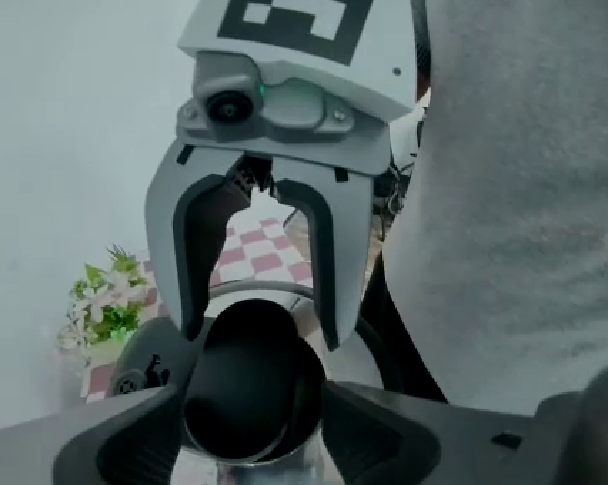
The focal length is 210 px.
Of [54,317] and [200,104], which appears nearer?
[200,104]

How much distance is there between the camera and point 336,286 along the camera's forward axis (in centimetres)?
11.6

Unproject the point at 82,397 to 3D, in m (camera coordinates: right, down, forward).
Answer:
(-0.432, 0.304, 0.211)

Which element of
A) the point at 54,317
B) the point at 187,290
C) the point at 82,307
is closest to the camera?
the point at 187,290

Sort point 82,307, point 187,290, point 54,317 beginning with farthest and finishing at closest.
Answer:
point 54,317 → point 82,307 → point 187,290

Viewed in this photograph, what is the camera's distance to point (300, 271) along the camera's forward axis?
0.56 meters

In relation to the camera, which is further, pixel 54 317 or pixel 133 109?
pixel 133 109

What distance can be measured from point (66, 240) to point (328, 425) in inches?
28.84

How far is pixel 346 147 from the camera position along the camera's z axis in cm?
11.8

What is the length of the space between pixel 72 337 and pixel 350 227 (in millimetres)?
426

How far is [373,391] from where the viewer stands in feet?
0.19

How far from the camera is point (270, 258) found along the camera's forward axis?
1.952ft

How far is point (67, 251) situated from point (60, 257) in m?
0.03

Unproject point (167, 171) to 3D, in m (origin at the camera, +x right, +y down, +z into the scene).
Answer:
(-0.076, -0.044, 0.108)

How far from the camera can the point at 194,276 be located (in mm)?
111

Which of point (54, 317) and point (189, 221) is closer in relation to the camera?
point (189, 221)

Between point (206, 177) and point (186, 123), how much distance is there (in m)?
0.03

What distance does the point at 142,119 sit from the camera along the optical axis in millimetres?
537

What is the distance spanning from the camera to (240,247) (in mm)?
628

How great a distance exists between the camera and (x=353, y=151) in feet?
0.39

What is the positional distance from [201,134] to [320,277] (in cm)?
10.4

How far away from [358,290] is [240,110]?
11.1cm

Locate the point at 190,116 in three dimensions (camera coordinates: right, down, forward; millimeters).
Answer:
(-59, -74, 104)
